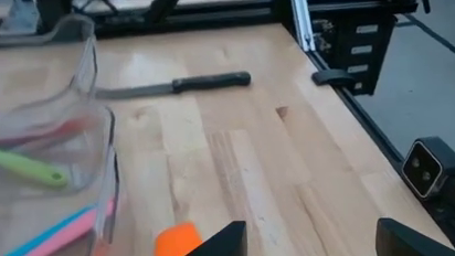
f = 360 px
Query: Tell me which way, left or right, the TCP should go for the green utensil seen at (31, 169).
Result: left
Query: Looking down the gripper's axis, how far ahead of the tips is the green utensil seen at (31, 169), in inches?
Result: 9.2 inches
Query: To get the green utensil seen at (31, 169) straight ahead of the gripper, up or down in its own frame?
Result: down
